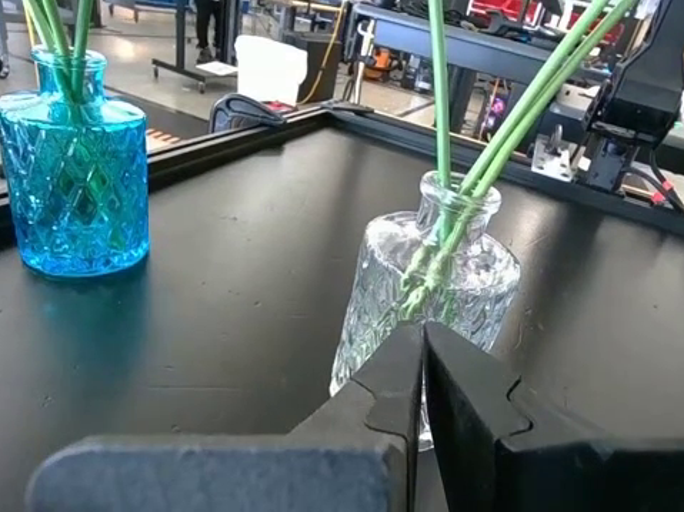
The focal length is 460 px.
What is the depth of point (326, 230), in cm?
35.2
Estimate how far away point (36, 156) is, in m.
0.213
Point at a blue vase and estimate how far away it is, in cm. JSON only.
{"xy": [70, 159], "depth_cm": 21.8}
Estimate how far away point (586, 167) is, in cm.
58.7
